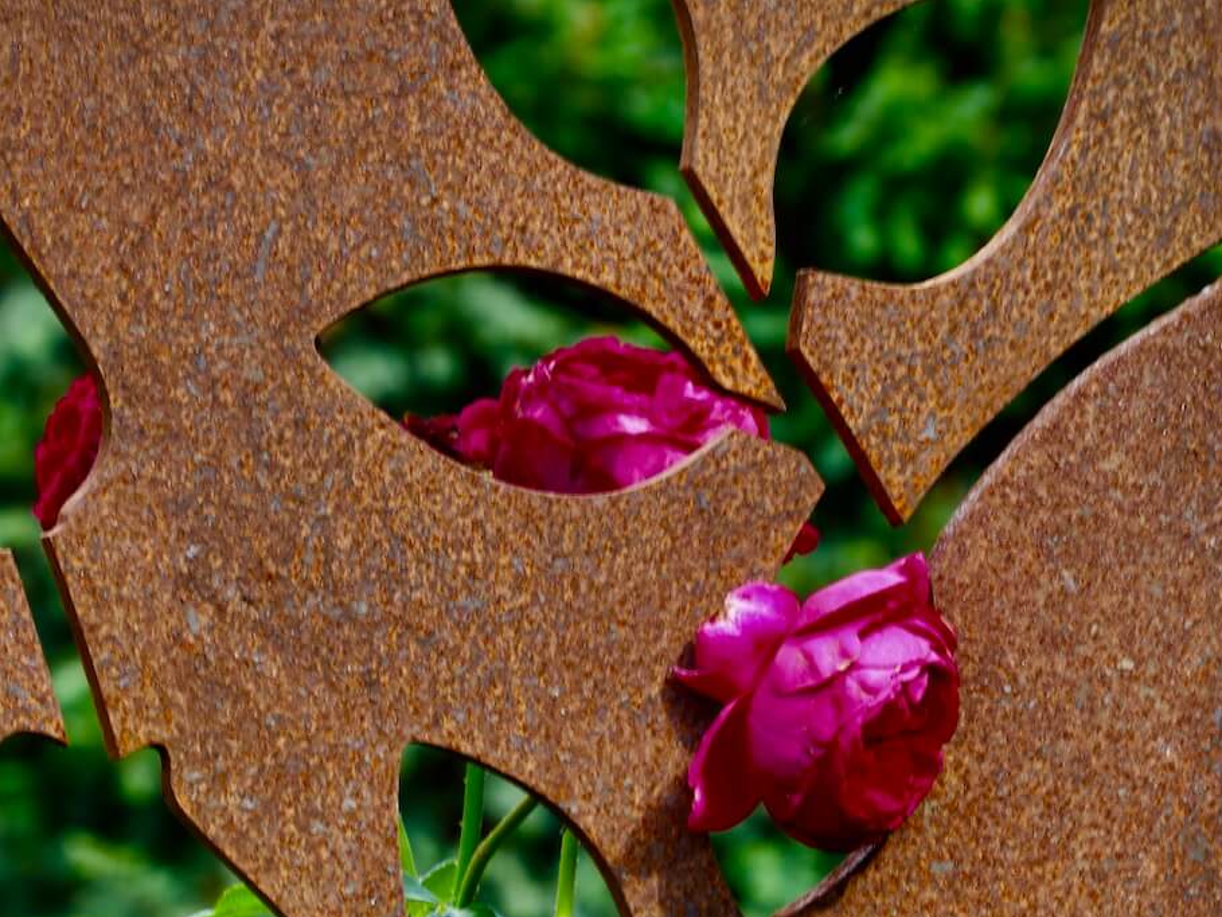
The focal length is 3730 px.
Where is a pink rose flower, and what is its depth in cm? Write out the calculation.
Position in the image: (590, 418)
Opposite edges: (413, 429), (757, 408)
Size in the image = sqrt((757 - 413)^2 + (429 - 408)^2) = 345 px
Physical size: about 7.9 cm
Depth = focal length * physical size / size in the image = 3730 * 7.9 / 345 = 85.4 cm
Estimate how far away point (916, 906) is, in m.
0.847
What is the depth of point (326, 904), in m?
0.815
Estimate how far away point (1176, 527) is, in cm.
86.6
